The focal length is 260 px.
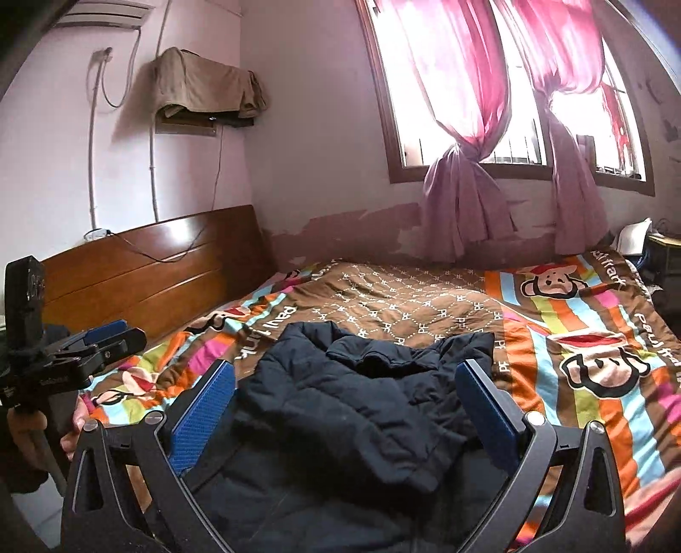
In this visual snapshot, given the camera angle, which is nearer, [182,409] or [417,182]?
[182,409]

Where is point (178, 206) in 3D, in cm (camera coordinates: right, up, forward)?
(-82.0, 40.0, 107.9)

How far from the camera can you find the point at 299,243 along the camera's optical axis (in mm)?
1594

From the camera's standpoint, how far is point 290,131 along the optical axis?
4.457 feet

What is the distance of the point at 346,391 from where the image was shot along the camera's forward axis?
398 mm

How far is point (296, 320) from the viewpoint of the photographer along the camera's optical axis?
0.862 meters

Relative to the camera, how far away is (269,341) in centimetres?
74.4

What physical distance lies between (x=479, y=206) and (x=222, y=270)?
131.9 cm

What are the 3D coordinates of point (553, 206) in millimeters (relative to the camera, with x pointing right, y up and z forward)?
(1064, 403, 943)

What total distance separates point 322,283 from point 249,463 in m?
0.851

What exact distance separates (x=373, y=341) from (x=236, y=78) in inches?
66.52

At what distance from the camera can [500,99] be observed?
2.716 feet

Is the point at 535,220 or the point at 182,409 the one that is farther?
the point at 535,220

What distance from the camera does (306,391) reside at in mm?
410

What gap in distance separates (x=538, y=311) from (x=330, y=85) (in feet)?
4.968

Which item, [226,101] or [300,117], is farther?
[300,117]

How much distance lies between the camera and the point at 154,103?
0.717 metres
